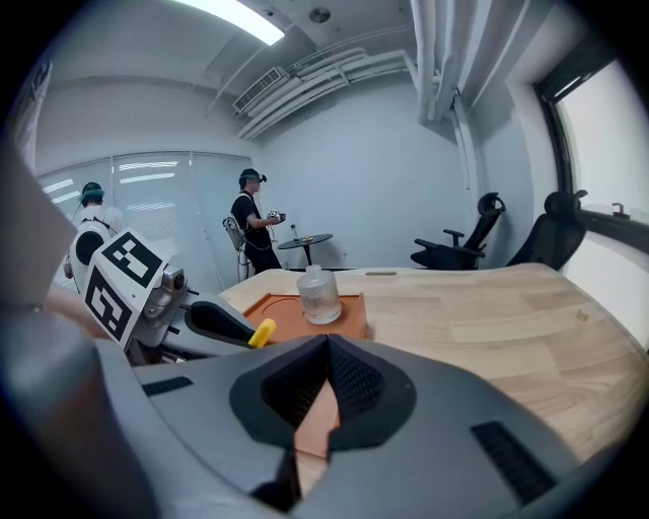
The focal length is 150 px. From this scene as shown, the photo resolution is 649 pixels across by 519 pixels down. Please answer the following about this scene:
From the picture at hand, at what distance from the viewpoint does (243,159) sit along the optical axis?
2.21m

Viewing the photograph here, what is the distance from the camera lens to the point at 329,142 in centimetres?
191.6

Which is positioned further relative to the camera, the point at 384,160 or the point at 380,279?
the point at 384,160

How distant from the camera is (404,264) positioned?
2.01 m

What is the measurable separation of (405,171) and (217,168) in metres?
2.67

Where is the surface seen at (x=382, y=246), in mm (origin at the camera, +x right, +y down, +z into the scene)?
(789, -169, 2080)

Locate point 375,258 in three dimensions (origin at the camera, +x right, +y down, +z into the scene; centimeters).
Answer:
(71.8, 0.2, 218.8)

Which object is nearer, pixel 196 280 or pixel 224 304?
pixel 224 304

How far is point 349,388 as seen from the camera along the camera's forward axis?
0.08 meters

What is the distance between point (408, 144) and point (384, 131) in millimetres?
349

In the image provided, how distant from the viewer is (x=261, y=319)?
0.29m

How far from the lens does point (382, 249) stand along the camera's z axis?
209.3cm

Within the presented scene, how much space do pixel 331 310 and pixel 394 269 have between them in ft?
1.40

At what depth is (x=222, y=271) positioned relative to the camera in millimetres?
2007

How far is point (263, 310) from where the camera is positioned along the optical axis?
1.049 feet

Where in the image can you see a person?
[249, 228]

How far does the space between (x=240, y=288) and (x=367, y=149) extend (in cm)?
213.9

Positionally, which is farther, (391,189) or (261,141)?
(261,141)
